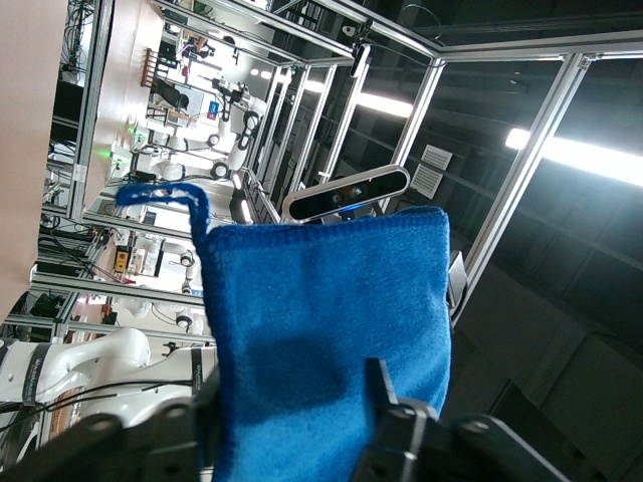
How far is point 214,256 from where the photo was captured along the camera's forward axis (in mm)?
118

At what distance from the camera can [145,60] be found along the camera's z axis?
2.88 meters

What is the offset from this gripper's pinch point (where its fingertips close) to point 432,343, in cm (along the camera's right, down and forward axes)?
(5.6, -2.0, 0.2)

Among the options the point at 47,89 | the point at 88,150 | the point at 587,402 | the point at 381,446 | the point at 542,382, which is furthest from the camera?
the point at 542,382

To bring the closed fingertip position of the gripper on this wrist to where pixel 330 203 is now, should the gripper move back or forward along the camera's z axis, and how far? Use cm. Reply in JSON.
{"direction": "forward", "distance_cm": 18.3}

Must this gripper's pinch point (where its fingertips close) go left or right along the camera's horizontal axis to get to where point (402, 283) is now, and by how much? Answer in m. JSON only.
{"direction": "right", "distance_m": 0.042}

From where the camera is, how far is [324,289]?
0.457 feet

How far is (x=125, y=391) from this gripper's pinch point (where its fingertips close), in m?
0.72

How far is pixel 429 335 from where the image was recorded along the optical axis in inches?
6.49

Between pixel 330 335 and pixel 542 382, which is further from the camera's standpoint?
pixel 542 382

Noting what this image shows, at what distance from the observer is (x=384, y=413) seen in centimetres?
11.6

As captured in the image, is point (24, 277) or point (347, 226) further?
point (24, 277)

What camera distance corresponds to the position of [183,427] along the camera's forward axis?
10.6 cm

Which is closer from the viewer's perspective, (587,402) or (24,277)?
(24,277)

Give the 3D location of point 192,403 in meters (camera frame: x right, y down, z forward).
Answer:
(-0.041, 0.049, 0.119)

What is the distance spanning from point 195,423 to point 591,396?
2336mm

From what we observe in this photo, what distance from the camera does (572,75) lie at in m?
0.84

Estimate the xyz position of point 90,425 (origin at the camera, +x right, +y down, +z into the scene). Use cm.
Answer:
(-6.4, 4.9, 10.5)

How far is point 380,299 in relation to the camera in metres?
0.15

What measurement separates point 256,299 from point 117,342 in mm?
858

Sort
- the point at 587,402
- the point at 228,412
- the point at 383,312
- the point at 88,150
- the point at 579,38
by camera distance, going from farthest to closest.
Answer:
the point at 587,402, the point at 88,150, the point at 579,38, the point at 383,312, the point at 228,412

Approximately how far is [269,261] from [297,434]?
62 mm

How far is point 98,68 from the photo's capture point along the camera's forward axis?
1.63 m

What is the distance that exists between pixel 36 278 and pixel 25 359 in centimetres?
78.2

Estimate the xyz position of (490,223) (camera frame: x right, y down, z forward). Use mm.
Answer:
(416, -55, 971)

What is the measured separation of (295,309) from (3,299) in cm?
130.5

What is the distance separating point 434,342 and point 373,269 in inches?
1.83
